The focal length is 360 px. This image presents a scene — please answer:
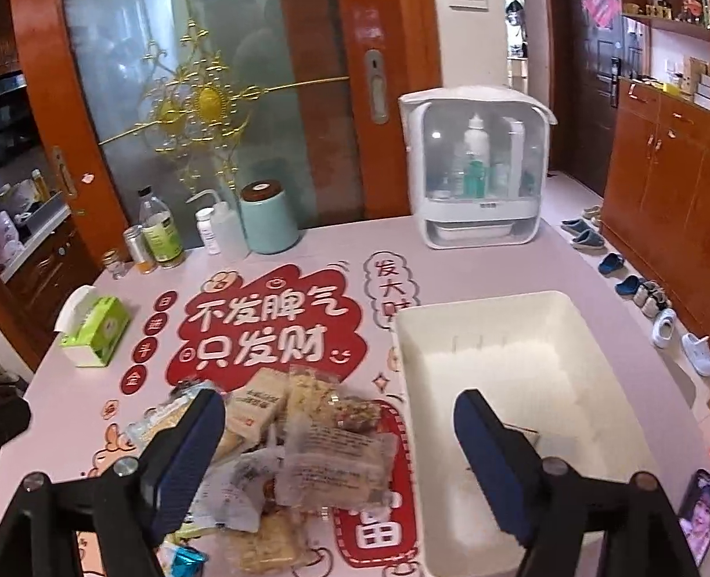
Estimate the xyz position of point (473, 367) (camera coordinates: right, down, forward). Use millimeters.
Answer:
(162, 106, 457)

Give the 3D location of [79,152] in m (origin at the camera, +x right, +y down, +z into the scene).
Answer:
(-0.672, -0.344, 0.632)

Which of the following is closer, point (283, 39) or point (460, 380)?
point (460, 380)

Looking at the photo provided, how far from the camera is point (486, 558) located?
0.862 ft

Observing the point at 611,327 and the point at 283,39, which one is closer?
the point at 611,327

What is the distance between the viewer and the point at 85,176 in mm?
665

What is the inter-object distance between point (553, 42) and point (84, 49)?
3269 millimetres

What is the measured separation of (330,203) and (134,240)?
47.6 centimetres

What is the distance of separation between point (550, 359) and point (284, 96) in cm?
69.9

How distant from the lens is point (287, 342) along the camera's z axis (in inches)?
21.19

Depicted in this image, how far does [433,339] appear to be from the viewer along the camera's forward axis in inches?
18.36

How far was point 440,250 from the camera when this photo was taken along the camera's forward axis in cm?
68.9

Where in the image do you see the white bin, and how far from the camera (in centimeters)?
(503, 372), 44.3 centimeters

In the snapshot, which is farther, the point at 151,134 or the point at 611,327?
the point at 151,134

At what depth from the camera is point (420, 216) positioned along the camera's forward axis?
64.5cm

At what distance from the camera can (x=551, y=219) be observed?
7.146 ft

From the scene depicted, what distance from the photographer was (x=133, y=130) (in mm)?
650

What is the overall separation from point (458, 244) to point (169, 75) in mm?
714
